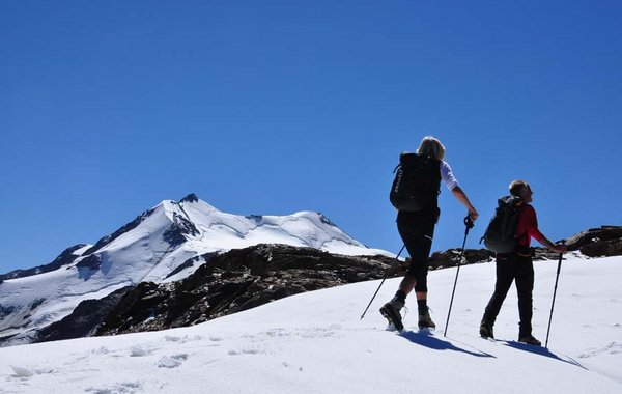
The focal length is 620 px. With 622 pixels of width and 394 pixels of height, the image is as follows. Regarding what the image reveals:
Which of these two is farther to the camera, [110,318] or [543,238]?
[110,318]

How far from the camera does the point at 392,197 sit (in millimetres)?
7609

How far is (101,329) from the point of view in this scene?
32.5 metres

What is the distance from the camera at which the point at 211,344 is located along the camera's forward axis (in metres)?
5.56

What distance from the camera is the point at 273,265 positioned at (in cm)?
3092

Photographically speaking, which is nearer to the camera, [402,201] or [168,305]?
[402,201]

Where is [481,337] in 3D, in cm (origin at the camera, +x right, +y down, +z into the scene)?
(218, 179, 789)

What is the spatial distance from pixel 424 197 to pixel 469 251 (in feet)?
74.6

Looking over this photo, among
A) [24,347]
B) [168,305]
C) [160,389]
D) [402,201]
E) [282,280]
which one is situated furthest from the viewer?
[168,305]

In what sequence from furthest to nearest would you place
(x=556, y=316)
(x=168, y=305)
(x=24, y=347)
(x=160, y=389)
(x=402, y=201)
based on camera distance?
(x=168, y=305) → (x=556, y=316) → (x=402, y=201) → (x=24, y=347) → (x=160, y=389)

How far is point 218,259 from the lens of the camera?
3853 cm

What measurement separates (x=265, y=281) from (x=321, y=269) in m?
6.84

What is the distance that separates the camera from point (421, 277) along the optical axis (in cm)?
750

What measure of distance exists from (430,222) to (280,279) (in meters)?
15.4

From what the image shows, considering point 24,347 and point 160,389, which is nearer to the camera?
point 160,389

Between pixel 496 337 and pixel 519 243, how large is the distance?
1407 millimetres

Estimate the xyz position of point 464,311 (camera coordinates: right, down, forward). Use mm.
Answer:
(2696, 2006, 10836)

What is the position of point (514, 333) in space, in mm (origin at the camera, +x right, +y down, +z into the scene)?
(3012, 2016, 9148)

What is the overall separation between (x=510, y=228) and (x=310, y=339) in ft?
12.5

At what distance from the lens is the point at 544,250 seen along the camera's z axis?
28594 mm

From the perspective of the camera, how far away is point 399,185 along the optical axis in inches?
296

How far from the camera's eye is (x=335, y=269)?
93.8 ft

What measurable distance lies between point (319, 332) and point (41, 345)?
2855mm
